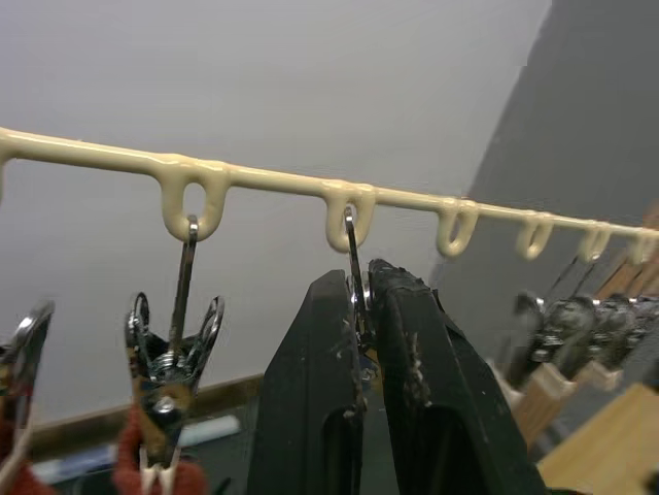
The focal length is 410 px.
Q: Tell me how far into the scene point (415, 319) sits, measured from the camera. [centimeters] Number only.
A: 7.3
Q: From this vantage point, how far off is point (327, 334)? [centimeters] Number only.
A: 6.9
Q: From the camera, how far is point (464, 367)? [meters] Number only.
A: 0.067
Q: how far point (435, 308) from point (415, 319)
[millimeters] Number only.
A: 6
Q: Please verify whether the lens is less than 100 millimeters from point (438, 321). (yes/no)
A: Yes.
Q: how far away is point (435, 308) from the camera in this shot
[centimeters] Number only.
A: 7.7
